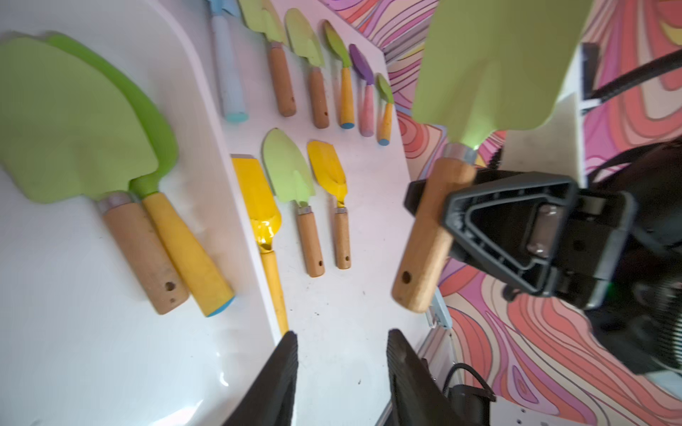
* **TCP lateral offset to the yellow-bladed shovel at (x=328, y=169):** left 0.8 inches
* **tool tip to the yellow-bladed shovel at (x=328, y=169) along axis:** 11.0 inches
